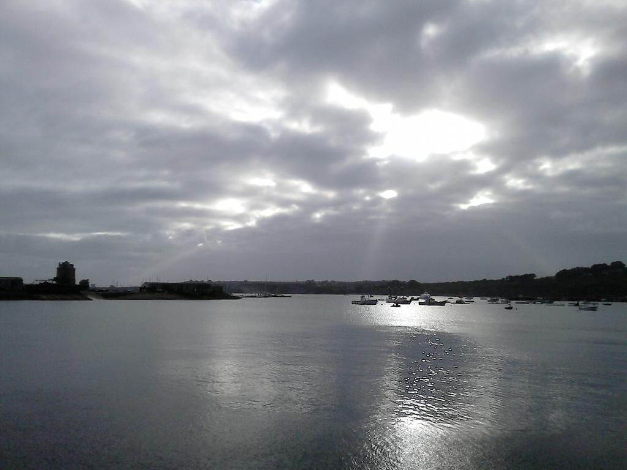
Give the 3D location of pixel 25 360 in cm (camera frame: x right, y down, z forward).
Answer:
(-2034, 884, 3206)

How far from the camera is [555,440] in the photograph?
53.9 feet

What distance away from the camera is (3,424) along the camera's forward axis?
17.2 meters

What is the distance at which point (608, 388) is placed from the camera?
985 inches

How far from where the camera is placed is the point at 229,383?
81.3 feet

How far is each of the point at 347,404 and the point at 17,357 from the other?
26343 millimetres

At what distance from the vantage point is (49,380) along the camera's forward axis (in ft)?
81.8

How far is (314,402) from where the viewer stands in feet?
68.7

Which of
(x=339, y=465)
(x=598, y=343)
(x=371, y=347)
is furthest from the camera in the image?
(x=598, y=343)

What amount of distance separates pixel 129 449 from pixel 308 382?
1177 centimetres

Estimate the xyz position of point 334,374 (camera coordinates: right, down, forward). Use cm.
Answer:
(128, 846, 2747)

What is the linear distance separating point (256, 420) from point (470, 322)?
66.7m

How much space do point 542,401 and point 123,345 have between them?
33881mm

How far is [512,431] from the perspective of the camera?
1727 cm

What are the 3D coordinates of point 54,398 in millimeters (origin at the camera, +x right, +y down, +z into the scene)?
(-12085, 7623, 21219)

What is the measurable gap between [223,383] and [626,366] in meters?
28.4

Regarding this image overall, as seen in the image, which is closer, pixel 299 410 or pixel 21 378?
pixel 299 410

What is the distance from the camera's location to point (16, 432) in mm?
16391

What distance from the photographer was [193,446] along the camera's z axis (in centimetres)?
1548

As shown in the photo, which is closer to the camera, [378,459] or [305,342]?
[378,459]

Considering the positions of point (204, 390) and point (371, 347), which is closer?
point (204, 390)

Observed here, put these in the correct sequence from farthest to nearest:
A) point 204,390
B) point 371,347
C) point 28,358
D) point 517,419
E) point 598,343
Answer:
point 598,343 > point 371,347 > point 28,358 > point 204,390 > point 517,419

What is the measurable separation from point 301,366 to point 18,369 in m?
17.7
